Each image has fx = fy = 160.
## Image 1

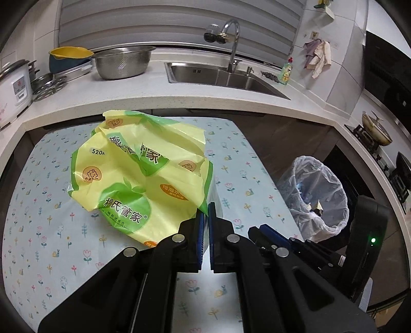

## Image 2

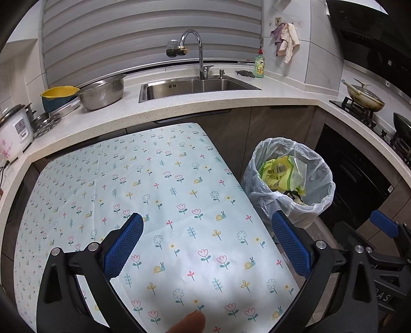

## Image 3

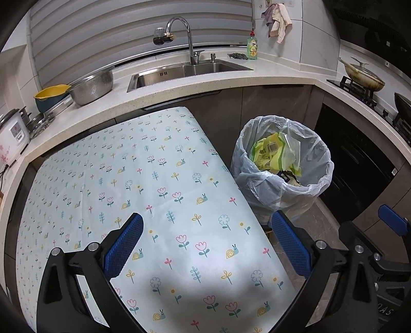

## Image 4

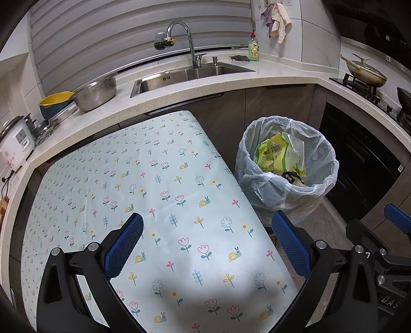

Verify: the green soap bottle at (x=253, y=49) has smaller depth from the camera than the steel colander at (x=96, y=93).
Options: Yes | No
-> No
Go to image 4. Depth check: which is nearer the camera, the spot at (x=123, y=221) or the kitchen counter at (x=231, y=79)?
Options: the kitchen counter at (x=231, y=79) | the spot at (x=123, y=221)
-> the spot at (x=123, y=221)
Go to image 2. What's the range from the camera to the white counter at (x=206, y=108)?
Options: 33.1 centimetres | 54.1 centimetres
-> 54.1 centimetres
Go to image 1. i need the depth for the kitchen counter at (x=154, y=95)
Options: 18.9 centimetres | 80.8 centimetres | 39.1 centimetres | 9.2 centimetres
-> 39.1 centimetres
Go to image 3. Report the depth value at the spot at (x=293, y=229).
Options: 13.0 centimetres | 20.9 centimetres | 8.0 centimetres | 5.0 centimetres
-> 8.0 centimetres
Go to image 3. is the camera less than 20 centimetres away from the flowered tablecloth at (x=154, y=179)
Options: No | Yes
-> No
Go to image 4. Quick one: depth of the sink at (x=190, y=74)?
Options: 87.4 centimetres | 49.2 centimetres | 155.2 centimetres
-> 87.4 centimetres
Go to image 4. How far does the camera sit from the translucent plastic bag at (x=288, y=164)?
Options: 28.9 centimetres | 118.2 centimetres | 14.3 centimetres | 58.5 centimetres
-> 28.9 centimetres
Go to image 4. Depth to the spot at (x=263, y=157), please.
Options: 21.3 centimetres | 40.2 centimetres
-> 40.2 centimetres
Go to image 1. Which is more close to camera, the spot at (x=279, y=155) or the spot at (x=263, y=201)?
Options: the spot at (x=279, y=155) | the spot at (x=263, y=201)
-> the spot at (x=263, y=201)
